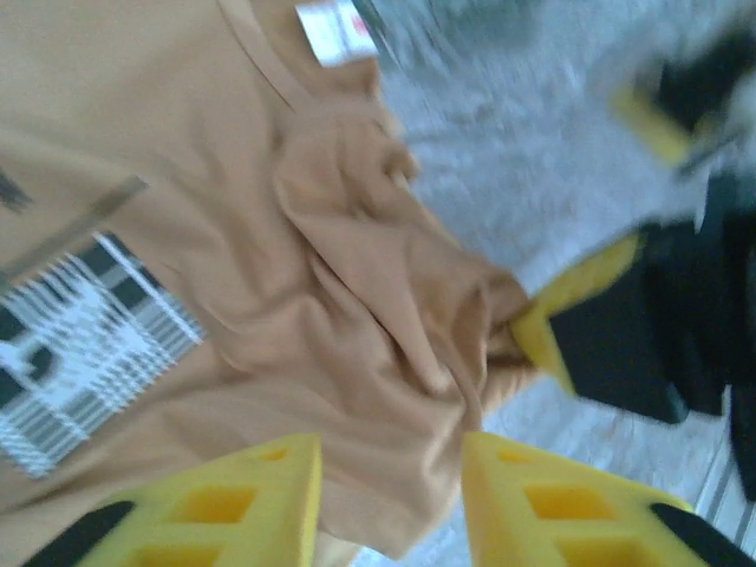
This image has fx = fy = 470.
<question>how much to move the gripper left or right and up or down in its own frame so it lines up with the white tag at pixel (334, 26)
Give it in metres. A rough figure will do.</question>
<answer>The sideways and vertical offset from the gripper's axis to the white tag at pixel (334, 26) is 0.03 m to the left and 0.09 m up.</answer>
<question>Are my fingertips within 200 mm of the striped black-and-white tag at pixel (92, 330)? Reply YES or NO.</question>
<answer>YES.</answer>
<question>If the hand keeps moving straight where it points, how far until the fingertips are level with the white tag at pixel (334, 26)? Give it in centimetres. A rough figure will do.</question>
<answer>I'd say 20 cm.</answer>
